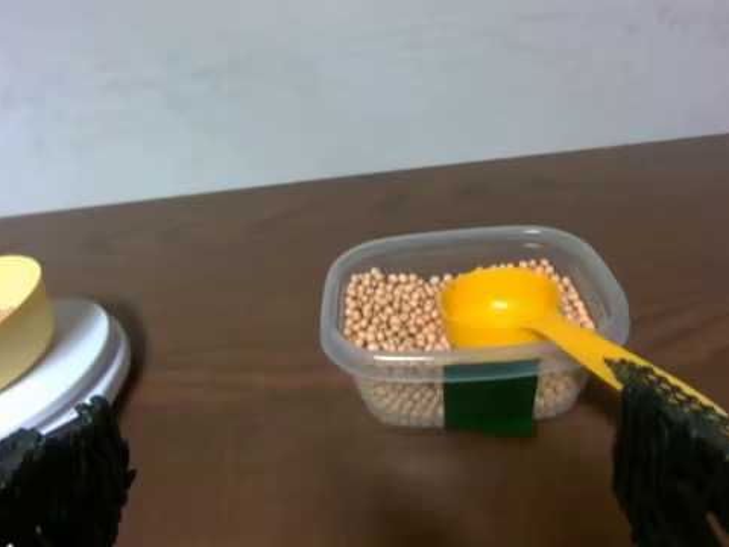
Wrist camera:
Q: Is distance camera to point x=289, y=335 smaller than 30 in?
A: yes
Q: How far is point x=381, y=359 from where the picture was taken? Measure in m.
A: Point x=381, y=359 has a depth from the camera of 0.237 m.
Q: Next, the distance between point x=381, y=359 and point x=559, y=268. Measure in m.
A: In the real scene, point x=381, y=359 and point x=559, y=268 are separated by 0.138 m, point to point.
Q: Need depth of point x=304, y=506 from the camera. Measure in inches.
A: Seen from the camera, point x=304, y=506 lies at a depth of 10.1 in.
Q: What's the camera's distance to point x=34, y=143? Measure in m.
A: Along the camera's viewing axis, point x=34, y=143 is 0.577 m out.
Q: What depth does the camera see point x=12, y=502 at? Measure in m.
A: Point x=12, y=502 is at a depth of 0.065 m.
